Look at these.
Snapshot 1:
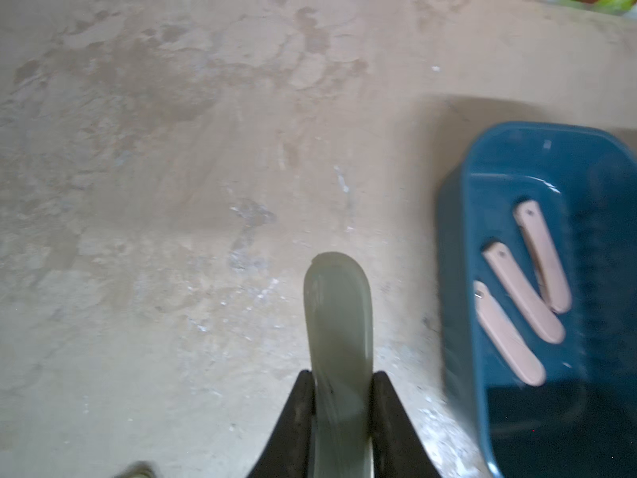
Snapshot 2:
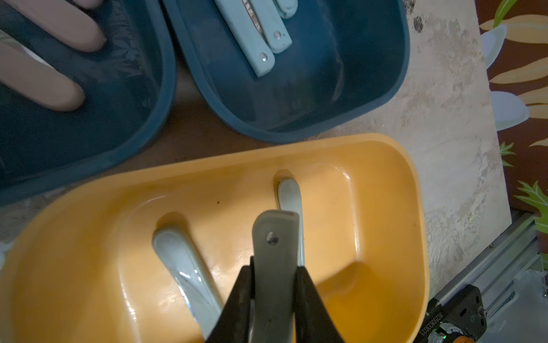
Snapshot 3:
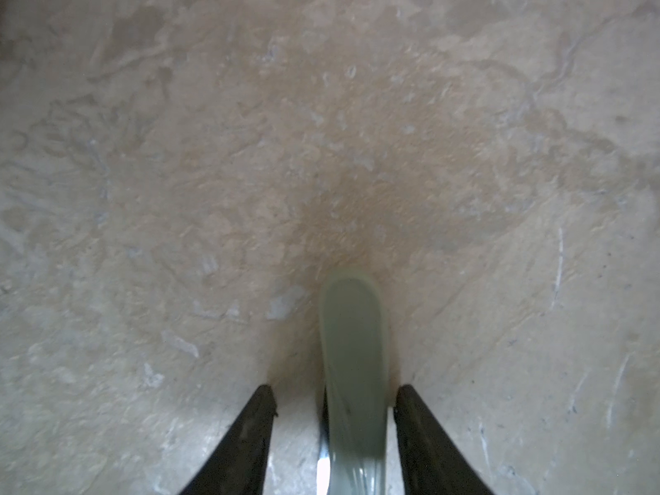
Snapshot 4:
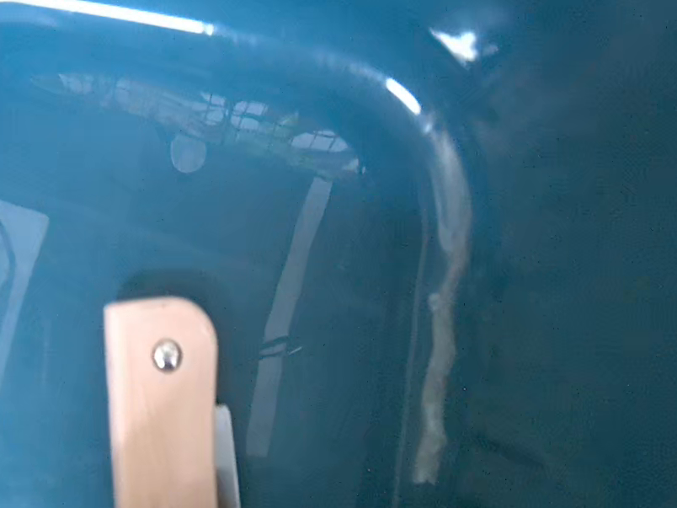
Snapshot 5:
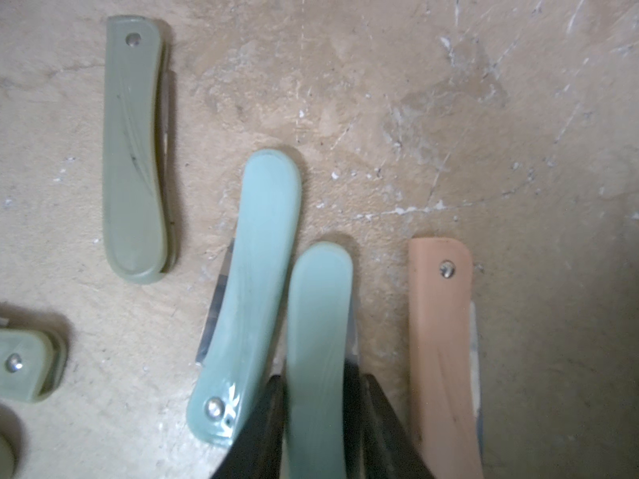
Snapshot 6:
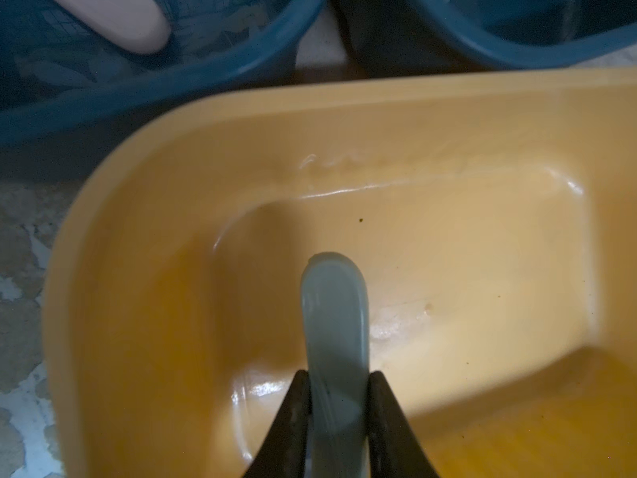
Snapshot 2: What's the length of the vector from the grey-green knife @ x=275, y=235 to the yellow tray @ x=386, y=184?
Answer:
0.133 m
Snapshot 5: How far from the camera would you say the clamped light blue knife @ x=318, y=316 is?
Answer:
0.092 m
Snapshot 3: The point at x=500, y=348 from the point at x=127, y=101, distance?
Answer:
0.152 m
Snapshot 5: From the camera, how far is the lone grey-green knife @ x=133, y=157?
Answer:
0.099 m
